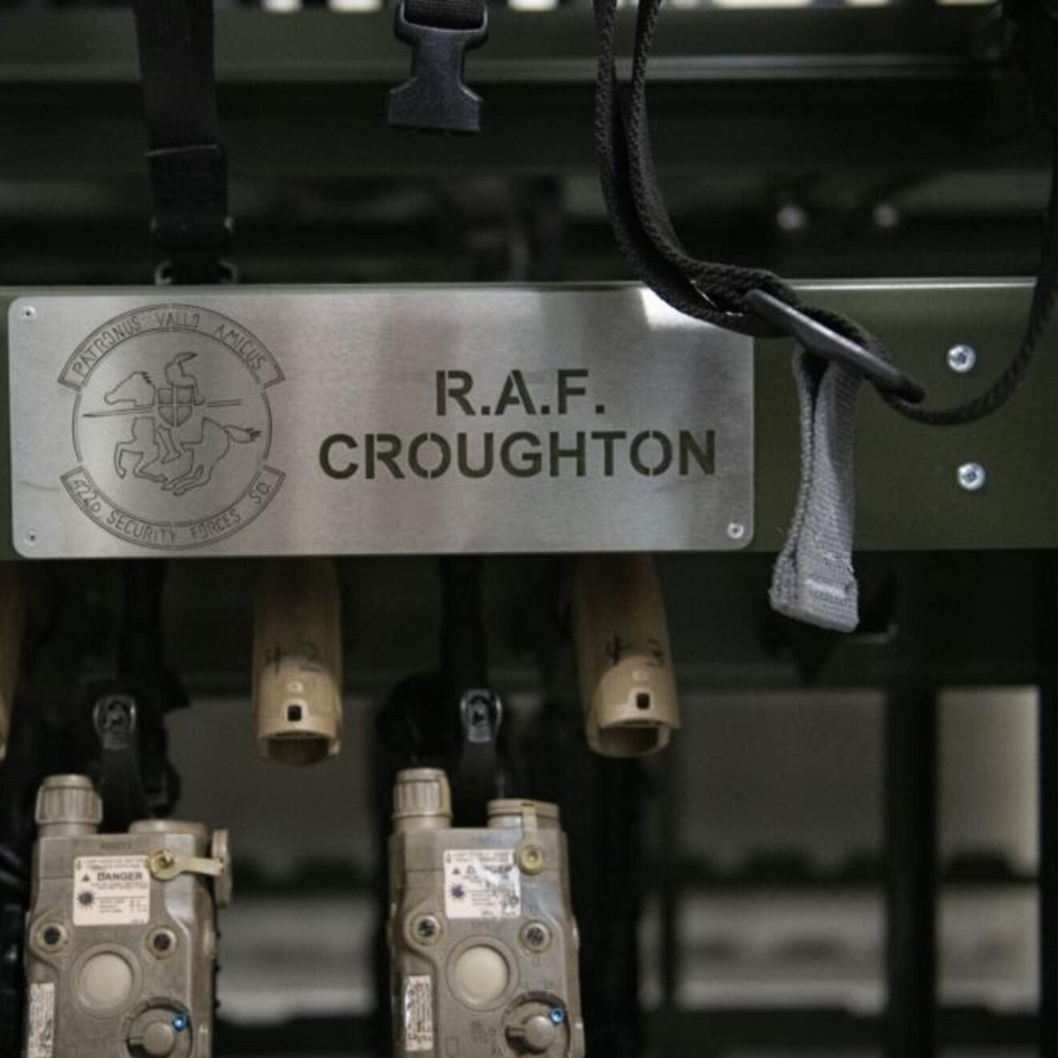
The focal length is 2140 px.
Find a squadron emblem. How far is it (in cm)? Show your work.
Pixel: (171, 426)
Edges: (168, 305), (175, 547)
Size in the image = sqrt((175 - 168)^2 + (547 - 305)^2) = 242 px
Real size: about 9.2 cm
Depth = focal length * real size / size in the image = 2140 * 9.2 / 242 = 81.4 cm
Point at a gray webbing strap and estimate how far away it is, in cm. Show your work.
Pixel: (821, 499)
Edges: (815, 624), (827, 362)
Size in the image = sqrt((827 - 815)^2 + (624 - 362)^2) = 262 px
Real size: about 9.5 cm
Depth = focal length * real size / size in the image = 2140 * 9.5 / 262 = 77.6 cm
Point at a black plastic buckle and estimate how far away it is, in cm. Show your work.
Pixel: (834, 346)
Edges: (746, 295), (923, 397)
Size in the image = sqrt((923 - 746)^2 + (397 - 295)^2) = 204 px
Real size: about 7.3 cm
Depth = focal length * real size / size in the image = 2140 * 7.3 / 204 = 76.6 cm
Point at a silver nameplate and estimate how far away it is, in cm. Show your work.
Pixel: (374, 420)
Edges: (10, 420), (751, 426)
Size in the image = sqrt((751 - 10)^2 + (426 - 420)^2) = 741 px
Real size: about 28.1 cm
Depth = focal length * real size / size in the image = 2140 * 28.1 / 741 = 81.2 cm
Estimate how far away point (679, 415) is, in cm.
81.5
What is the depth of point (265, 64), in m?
1.06
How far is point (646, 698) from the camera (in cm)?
85.1
